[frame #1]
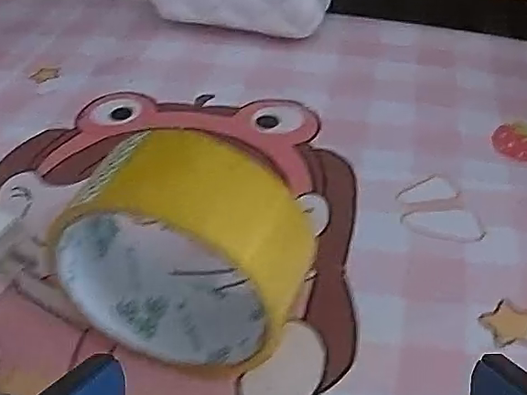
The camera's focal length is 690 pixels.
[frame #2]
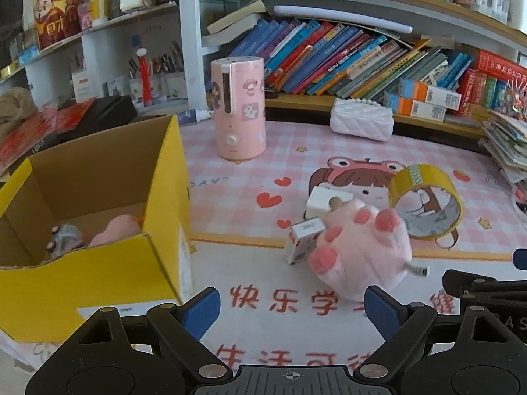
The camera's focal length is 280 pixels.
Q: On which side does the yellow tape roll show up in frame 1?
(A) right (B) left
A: B
